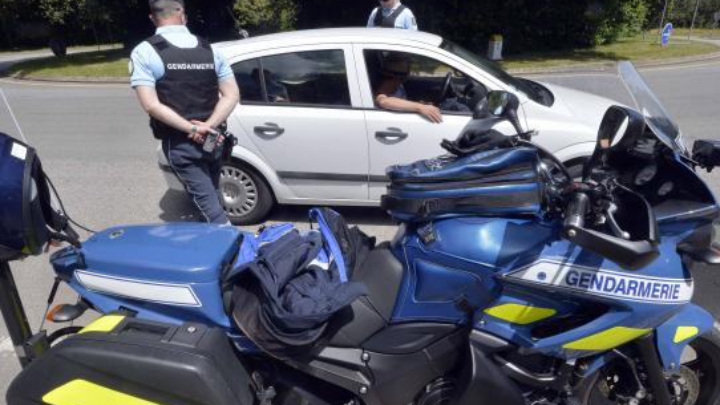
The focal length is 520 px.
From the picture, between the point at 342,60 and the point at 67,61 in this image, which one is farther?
the point at 67,61

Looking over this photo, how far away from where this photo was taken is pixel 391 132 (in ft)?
13.6

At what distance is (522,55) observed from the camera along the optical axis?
54.8ft

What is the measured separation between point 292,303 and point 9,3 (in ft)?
103

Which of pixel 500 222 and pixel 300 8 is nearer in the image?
pixel 500 222

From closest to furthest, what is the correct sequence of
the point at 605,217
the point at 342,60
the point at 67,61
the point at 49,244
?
the point at 605,217 → the point at 49,244 → the point at 342,60 → the point at 67,61

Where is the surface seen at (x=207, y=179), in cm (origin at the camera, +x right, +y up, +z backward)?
(-105, 16, -357)

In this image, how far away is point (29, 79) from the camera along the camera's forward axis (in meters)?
16.2

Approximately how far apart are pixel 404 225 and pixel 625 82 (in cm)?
127

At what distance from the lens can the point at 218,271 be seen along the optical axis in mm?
1837

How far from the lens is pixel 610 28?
60.2 ft

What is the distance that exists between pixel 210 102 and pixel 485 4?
611 inches

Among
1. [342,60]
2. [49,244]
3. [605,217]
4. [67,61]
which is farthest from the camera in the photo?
[67,61]

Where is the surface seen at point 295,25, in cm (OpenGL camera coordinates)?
(-285, 782, -2294)

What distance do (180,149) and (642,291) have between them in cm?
280

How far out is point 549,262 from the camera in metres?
1.70

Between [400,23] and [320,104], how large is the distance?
8.21 feet

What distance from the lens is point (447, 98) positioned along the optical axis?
4298 mm

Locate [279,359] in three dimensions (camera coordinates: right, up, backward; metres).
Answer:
(-0.29, -0.56, -1.84)

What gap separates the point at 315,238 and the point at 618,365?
1376mm

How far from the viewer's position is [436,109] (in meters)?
4.09

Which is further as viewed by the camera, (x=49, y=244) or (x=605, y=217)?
(x=49, y=244)

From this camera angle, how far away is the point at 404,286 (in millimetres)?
1859
